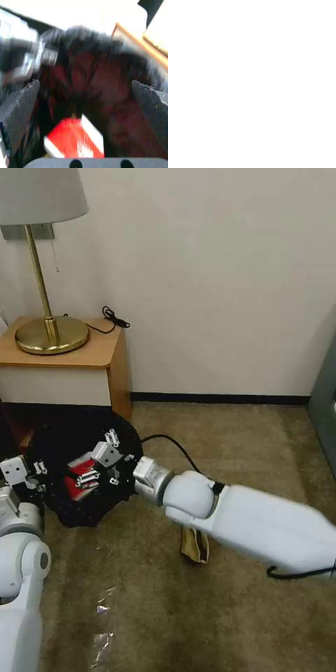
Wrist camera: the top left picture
> Is the distance from the camera to the spot at pixel (115, 30) smaller than the distance from the camera to the spot at pixel (30, 95)?
no
> What's the distance between the spot at pixel (103, 23) and the spot at pixel (30, 95) in millimetres? No need to be exact.
approx. 417 millimeters
> What is the distance between the camera and the spot at pixel (59, 10) in millimetres? No need to be exact.
approx. 410 millimeters
> how much deeper in the frame is the spot at pixel (103, 23) than the spot at pixel (50, 46)
Report lengths in millimetres. No need to be exact.
approx. 284 millimeters
> Say which is more distant from the camera: the spot at pixel (134, 7) or the spot at pixel (56, 12).
the spot at pixel (134, 7)
